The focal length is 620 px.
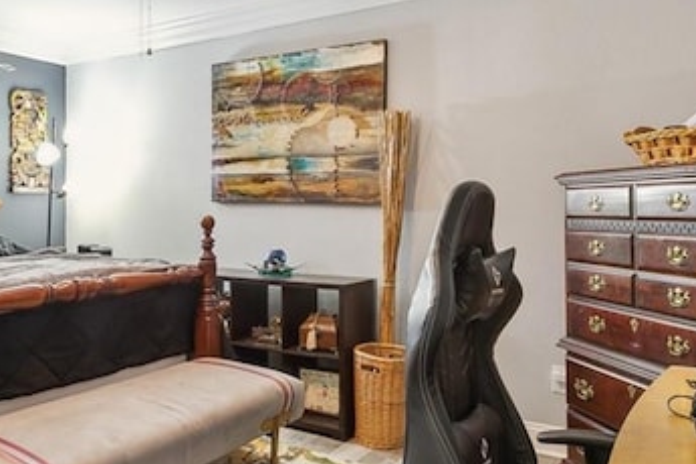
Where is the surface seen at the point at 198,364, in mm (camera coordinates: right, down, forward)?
(-657, 575, 2635)

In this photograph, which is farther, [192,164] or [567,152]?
[192,164]

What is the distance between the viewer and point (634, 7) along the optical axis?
118 inches

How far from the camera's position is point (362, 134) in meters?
3.61

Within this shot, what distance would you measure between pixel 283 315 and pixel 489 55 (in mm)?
1794

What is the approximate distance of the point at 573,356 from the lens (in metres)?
2.74

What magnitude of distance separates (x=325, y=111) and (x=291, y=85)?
31 cm

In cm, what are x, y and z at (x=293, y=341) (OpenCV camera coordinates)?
(-33, 63, 355)

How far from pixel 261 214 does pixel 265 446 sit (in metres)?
1.49

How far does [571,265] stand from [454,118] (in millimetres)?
1046

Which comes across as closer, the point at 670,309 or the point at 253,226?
the point at 670,309

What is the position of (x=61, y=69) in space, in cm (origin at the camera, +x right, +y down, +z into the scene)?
(-237, -134, 481)

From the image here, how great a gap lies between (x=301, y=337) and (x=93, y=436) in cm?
179

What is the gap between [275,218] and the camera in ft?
13.0

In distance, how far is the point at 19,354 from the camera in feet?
6.78

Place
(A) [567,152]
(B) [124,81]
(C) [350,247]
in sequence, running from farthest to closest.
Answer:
(B) [124,81], (C) [350,247], (A) [567,152]

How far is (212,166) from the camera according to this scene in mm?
4139

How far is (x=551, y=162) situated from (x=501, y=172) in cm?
24

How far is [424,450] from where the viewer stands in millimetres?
1260

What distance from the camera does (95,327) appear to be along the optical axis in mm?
2361

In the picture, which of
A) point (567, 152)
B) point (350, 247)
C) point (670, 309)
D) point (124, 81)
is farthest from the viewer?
point (124, 81)

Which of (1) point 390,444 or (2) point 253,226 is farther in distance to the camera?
(2) point 253,226

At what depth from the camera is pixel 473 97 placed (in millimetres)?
3353
